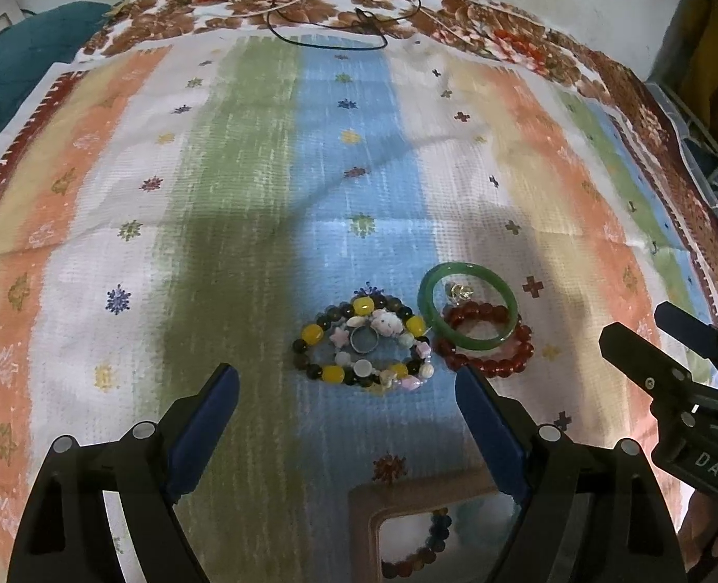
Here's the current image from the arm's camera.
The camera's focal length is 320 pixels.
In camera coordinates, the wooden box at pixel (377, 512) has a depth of 10.9 centimeters.
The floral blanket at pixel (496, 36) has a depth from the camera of 48.8 centimeters.
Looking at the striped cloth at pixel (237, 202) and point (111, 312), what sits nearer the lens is point (111, 312).
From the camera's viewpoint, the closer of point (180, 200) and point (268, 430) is point (268, 430).
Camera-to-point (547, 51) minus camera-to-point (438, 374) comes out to 30.5 centimeters.
